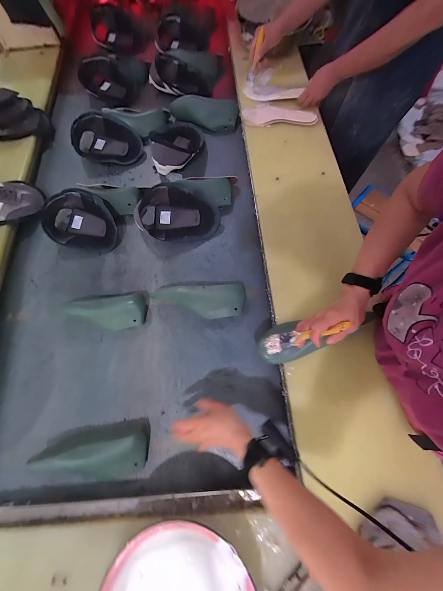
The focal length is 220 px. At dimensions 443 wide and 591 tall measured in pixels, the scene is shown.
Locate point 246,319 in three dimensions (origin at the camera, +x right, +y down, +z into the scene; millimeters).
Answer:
(70, 66, 597)

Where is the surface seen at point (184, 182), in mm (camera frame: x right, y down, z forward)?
(-109, -336, 644)

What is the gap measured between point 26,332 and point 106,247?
31.6 centimetres

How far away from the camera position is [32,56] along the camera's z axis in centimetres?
88.1

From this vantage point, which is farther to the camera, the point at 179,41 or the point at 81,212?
the point at 179,41

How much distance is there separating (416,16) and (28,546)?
135.3 cm

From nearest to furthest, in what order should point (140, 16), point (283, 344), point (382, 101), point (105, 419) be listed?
point (283, 344)
point (105, 419)
point (382, 101)
point (140, 16)

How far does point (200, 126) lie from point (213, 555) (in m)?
1.167

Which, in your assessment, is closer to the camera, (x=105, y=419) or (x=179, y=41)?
(x=105, y=419)

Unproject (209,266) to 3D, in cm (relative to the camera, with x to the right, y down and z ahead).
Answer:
(-3.5, -8.7, 64.3)

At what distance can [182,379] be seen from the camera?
0.548 metres

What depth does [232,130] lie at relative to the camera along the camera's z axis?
2.687ft

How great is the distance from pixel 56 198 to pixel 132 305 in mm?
387

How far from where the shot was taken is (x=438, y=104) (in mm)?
1645

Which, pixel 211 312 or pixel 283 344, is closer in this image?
pixel 283 344

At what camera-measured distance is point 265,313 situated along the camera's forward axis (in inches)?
23.54

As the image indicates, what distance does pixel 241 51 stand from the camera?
86.3 cm

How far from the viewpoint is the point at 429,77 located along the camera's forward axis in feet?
2.146

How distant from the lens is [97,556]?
40.0cm

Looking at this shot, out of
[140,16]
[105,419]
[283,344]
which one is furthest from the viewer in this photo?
[140,16]

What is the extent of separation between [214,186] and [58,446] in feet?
2.525

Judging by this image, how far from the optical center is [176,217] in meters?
0.669

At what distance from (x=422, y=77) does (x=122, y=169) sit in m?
0.966
